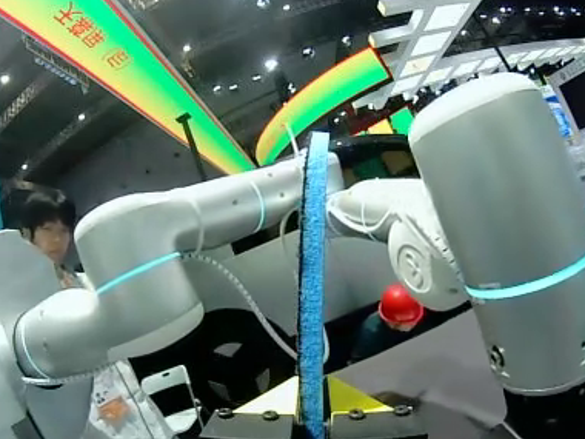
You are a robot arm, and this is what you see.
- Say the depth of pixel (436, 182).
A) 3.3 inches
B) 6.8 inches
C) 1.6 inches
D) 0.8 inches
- B) 6.8 inches
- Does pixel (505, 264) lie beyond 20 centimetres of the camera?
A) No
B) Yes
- A) No
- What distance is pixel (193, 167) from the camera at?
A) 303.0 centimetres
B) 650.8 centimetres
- B) 650.8 centimetres
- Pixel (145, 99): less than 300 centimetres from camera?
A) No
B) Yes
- A) No
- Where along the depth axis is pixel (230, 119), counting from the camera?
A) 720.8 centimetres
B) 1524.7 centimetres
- A) 720.8 centimetres
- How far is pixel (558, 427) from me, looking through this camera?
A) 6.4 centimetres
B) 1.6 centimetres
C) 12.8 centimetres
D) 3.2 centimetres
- C) 12.8 centimetres
